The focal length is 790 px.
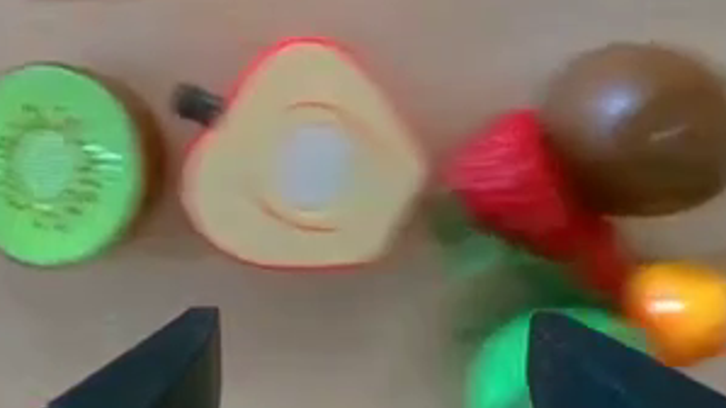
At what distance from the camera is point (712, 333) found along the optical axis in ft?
0.70

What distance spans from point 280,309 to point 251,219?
45 millimetres

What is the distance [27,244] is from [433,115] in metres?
0.11

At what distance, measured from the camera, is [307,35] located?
212mm

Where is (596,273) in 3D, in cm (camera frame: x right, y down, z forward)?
(6.2, 1.9, 21.6)

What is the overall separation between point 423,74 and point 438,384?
9.2 cm

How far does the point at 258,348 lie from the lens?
0.743 feet

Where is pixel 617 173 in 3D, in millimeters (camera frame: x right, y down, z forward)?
(63, -8, 202)

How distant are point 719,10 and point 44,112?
0.18 metres

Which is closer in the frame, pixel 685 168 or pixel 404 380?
pixel 685 168

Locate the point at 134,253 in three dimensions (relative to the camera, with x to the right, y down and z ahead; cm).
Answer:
(-6.4, 1.4, 21.6)

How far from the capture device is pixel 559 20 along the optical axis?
22.1cm

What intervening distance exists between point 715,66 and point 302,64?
12.3cm

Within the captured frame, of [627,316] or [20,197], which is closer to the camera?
[20,197]

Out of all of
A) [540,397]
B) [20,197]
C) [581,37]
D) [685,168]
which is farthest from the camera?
[581,37]

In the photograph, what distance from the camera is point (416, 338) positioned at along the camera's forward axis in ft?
0.76

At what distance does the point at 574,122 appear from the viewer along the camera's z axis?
0.680ft

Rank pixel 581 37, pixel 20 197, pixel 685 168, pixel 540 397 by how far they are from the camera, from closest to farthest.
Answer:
pixel 540 397 → pixel 20 197 → pixel 685 168 → pixel 581 37

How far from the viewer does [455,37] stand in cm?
21.8

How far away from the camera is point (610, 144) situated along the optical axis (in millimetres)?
201

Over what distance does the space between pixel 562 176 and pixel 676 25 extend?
5.9 centimetres

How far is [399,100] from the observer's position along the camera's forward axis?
21.9cm
